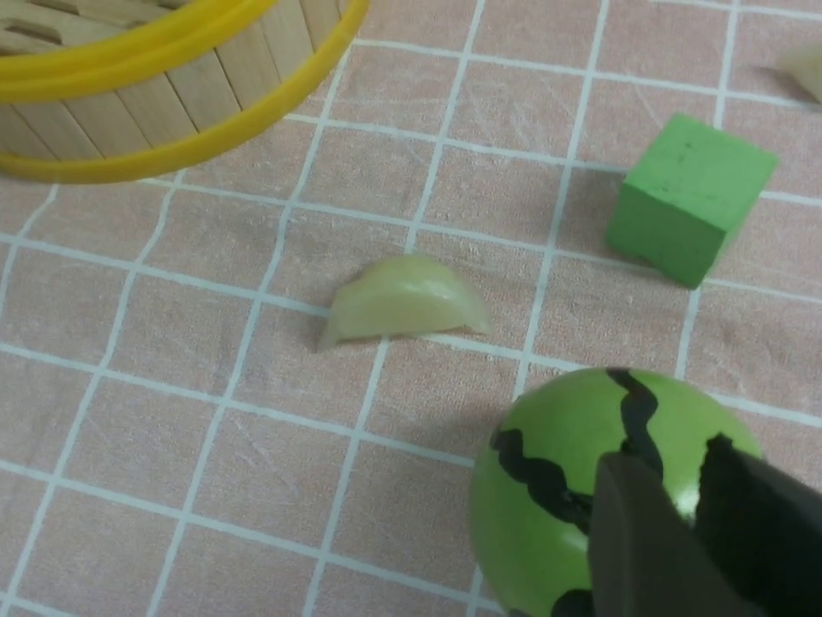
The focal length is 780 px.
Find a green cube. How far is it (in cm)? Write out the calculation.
Location: (699, 176)
Edges: (648, 262), (724, 133)
Span in the image = √((724 - 648)² + (262 - 133)²) = 150 px
Actual span ≈ 4.6 cm
Depth = focal length · actual span / span in the image = 780 · 4.6 / 150 = 23.9 cm
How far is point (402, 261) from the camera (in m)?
0.258
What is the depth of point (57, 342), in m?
0.287
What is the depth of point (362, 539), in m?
0.248
